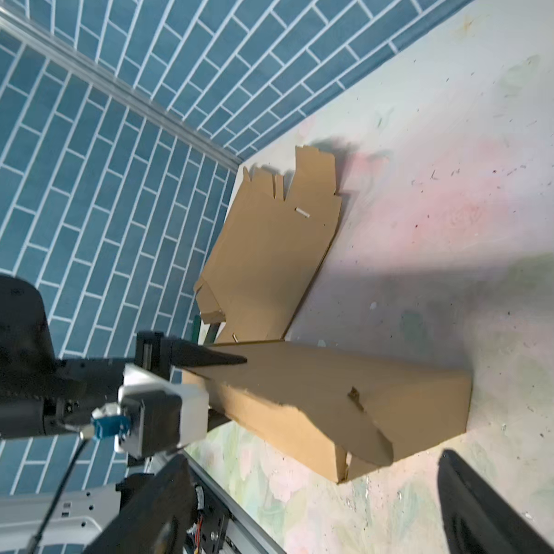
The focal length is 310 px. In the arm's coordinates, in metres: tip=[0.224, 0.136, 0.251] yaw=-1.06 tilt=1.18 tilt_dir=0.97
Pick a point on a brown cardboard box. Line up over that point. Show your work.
Brown cardboard box: pixel (348, 412)
Where the gripper would land: (536, 473)
Gap right in the image ~ -0.039 m
Gap up in the image ~ 0.028 m
Image right, in the arm's axes = (cos(yaw), sin(yaw)) = (cos(-1.06), sin(-1.06)) = (0.489, -0.872)
Image up, in the arm's axes = (-sin(yaw), cos(yaw)) = (0.872, 0.489)
Move = gap right * image right + gap up * image up = -0.039 * (0.489, -0.872) + 0.028 * (0.872, 0.489) = (0.005, 0.048) m
Goal = tip + move = (0.224, 0.136) + (0.005, 0.048) = (0.229, 0.184) m
Length of the move = sqrt(0.005**2 + 0.048**2) = 0.048 m
Lined up already (within 0.02 m)? 0.048 >= 0.02, so no
